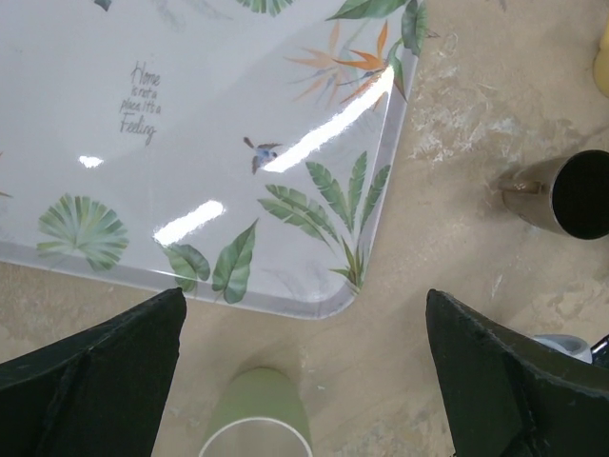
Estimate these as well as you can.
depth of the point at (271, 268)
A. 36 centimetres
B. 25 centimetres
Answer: A
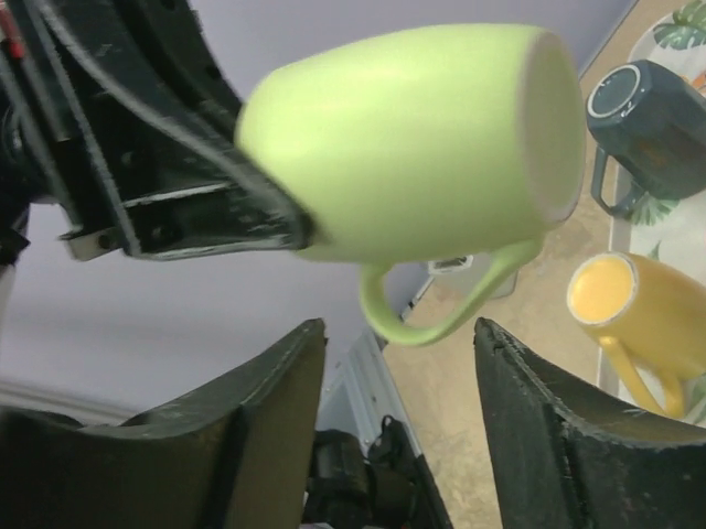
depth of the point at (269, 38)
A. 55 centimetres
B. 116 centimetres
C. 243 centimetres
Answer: A
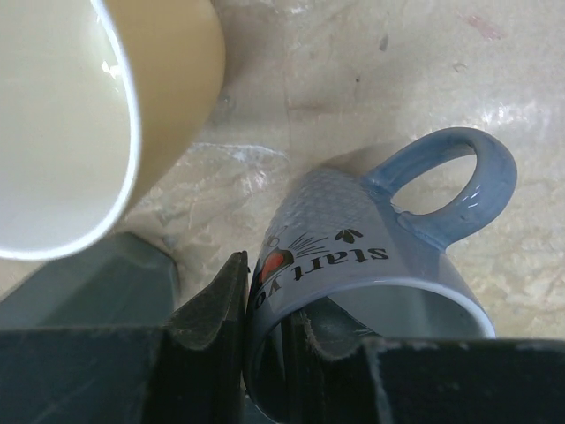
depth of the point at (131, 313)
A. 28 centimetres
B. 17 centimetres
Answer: B
